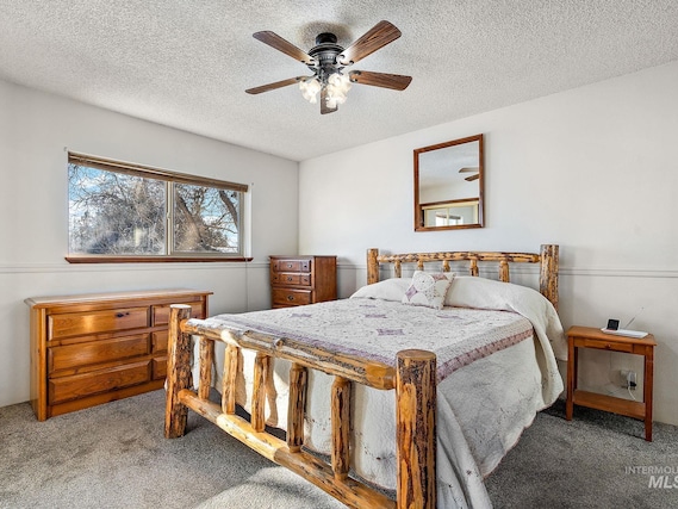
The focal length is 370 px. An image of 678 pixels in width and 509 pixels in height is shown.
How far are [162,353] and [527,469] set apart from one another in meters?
2.84

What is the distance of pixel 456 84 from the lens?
9.46ft

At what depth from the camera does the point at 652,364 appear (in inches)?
92.3

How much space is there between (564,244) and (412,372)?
2526 mm

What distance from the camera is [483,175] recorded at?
11.4 ft

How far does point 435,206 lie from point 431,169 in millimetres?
387

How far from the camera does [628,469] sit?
2.03 meters

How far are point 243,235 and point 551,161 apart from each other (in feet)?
11.1

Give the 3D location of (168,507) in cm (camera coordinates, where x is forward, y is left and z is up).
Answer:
(166, 79, -116)

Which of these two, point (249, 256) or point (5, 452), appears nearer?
point (5, 452)

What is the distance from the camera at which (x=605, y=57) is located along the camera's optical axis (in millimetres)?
2535

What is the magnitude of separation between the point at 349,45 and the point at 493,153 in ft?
6.19

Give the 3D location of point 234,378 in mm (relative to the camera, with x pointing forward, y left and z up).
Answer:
(1946, 564, -664)

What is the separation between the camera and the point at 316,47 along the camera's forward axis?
2.14 m

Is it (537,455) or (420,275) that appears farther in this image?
(420,275)

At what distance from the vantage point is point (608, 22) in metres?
2.14

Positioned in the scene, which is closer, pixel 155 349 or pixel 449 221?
pixel 155 349

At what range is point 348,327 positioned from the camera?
2233 mm

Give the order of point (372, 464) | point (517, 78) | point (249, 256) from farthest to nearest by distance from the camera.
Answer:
point (249, 256) → point (517, 78) → point (372, 464)

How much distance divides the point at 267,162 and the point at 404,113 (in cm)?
205

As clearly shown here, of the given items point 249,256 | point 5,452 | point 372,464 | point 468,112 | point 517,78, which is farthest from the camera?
point 249,256

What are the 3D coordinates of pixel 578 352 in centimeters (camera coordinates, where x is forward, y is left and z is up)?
(300, -193, -79)

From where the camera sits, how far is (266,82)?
9.22 ft
